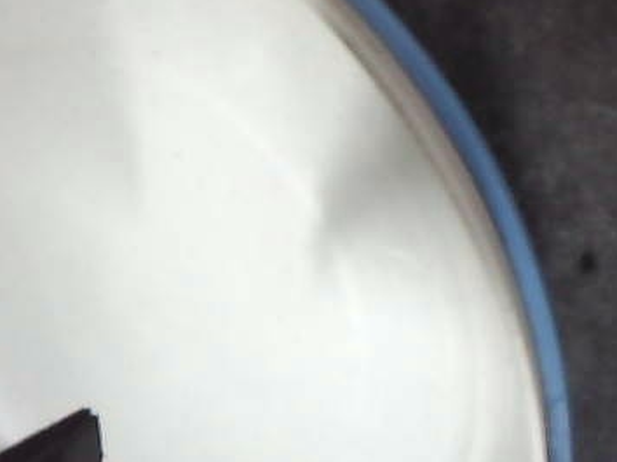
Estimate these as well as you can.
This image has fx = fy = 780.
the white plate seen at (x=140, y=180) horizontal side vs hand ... left
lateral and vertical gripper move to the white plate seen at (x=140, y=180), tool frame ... left 5.4 cm, then up 2.3 cm
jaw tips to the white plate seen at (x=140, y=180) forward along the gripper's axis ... 5.9 cm
